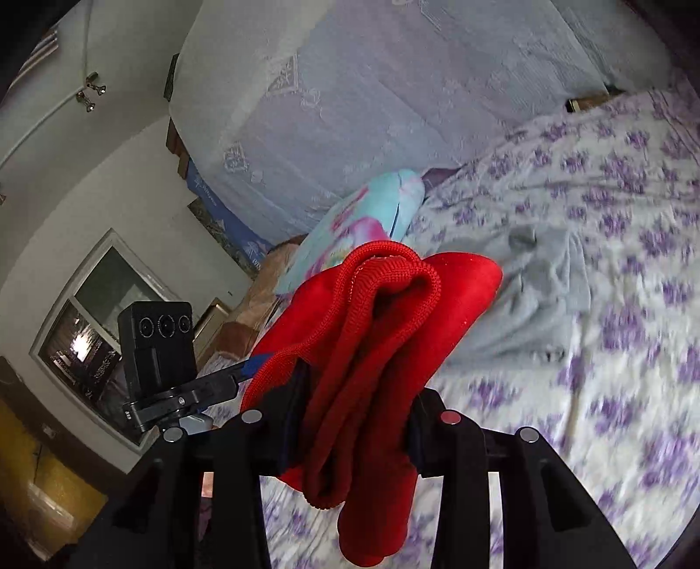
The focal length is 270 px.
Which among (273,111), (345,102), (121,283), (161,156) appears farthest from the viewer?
(121,283)

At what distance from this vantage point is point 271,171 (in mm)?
954

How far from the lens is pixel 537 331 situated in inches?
9.15

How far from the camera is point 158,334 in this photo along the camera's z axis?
0.205 meters

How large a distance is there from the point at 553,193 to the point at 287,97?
2.555 ft

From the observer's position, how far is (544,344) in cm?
23.0

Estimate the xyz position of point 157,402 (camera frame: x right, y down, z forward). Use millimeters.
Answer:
(-136, 73, 142)

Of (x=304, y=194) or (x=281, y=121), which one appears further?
(x=304, y=194)

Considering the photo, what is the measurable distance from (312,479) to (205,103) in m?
1.290

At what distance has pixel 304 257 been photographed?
79.9 centimetres

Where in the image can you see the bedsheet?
(612, 262)

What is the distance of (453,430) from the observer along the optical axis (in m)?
0.067

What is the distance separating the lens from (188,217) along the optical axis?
1680 mm

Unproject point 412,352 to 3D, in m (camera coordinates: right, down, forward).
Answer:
(0.021, 0.019, 0.090)

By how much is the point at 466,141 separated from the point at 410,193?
215mm

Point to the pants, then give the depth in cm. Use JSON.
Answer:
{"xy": [376, 350], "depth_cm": 8.6}

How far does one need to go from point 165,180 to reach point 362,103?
69.06 inches

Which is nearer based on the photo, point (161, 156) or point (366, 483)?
point (366, 483)

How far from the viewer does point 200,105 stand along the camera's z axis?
81.1 centimetres
